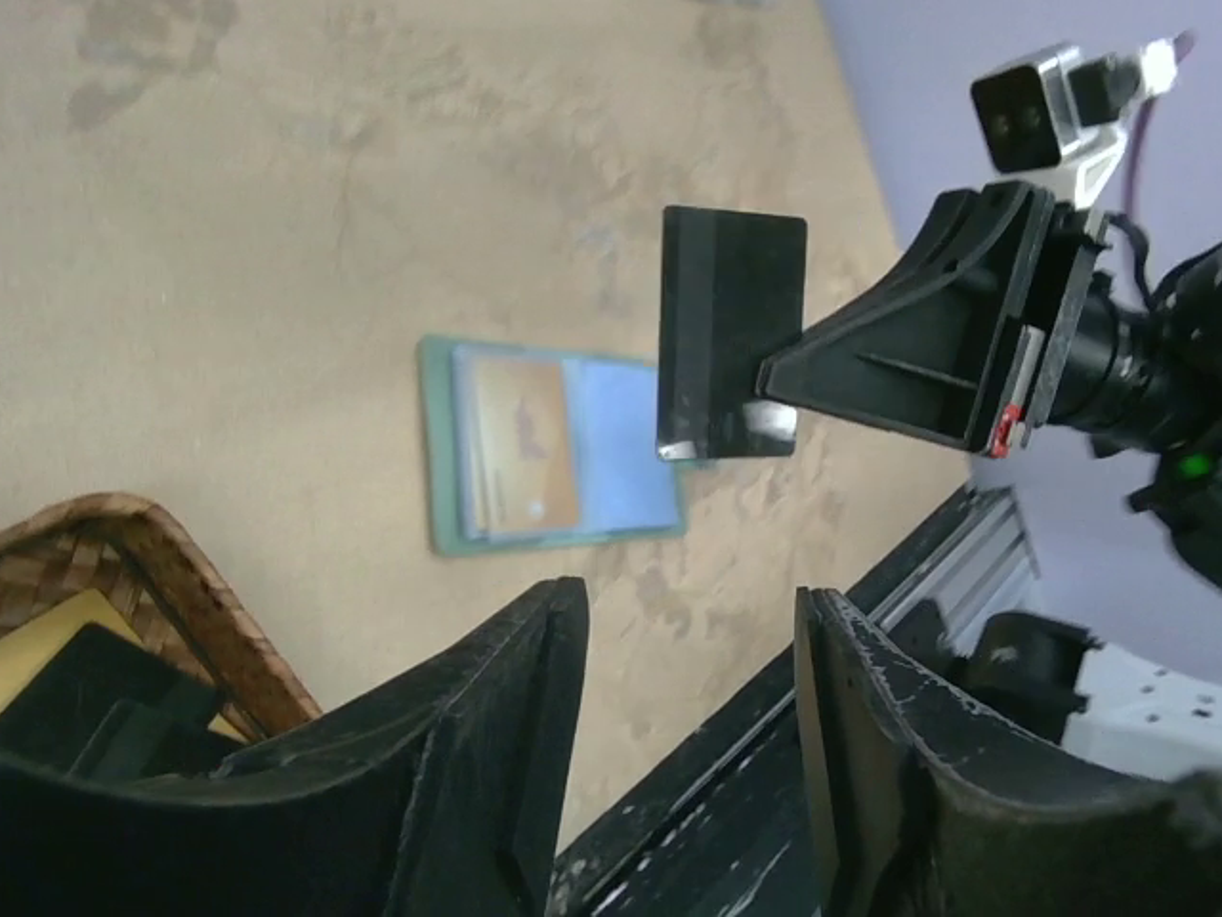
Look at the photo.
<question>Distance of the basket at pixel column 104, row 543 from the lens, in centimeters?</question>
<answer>Roughly 28.9 cm from the viewpoint.</answer>
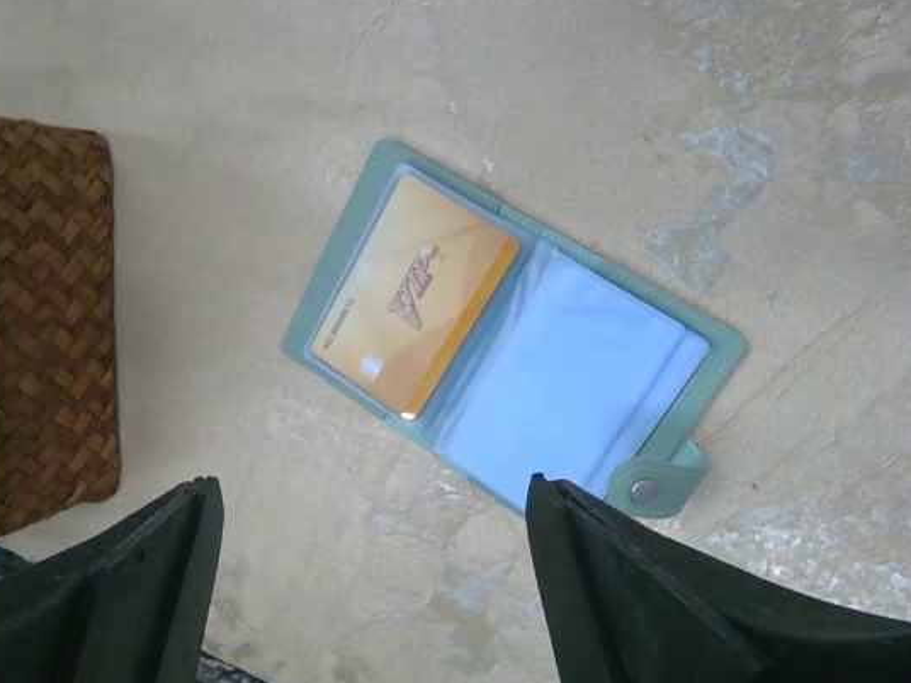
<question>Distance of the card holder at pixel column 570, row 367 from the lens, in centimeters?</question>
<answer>Roughly 28.2 cm from the viewpoint.</answer>
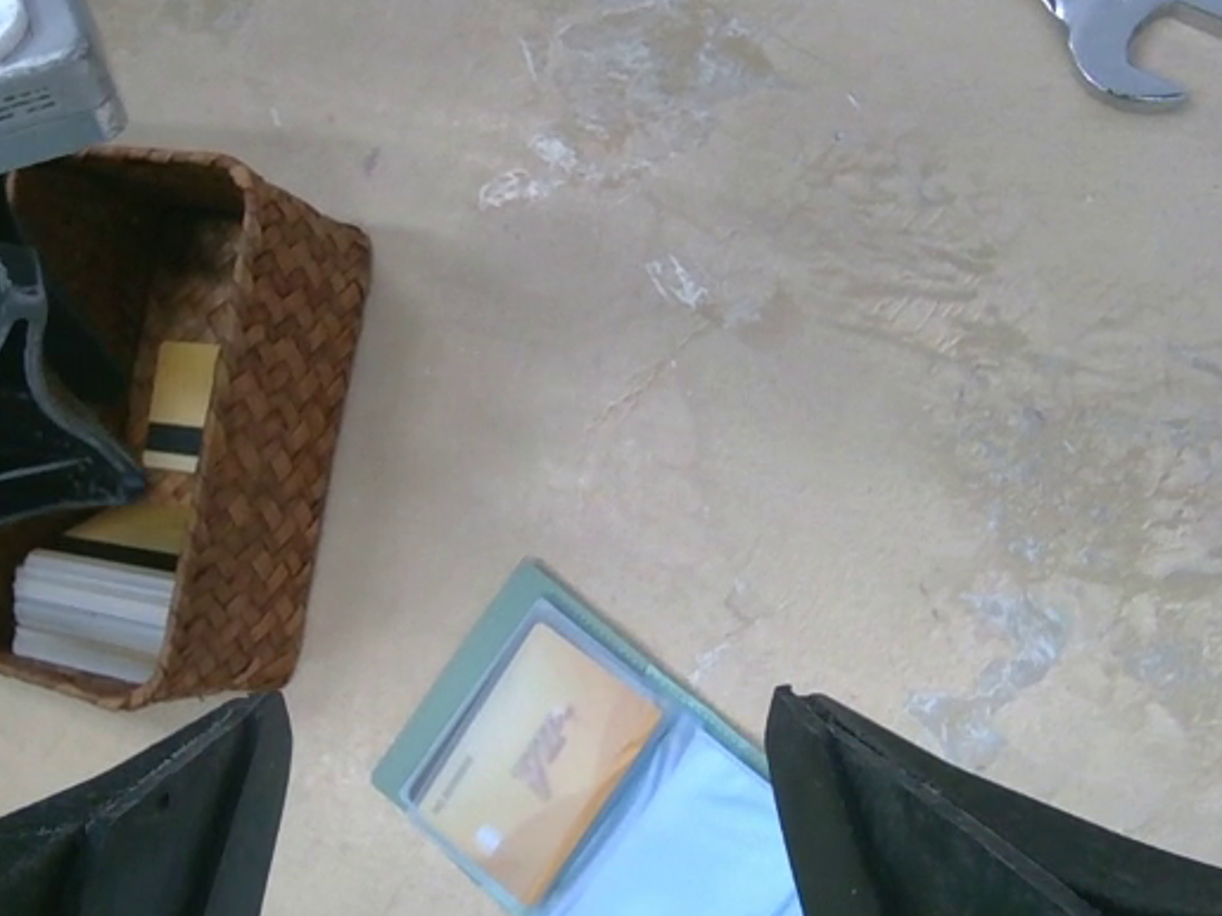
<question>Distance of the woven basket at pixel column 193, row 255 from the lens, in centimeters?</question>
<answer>Roughly 44.2 cm from the viewpoint.</answer>
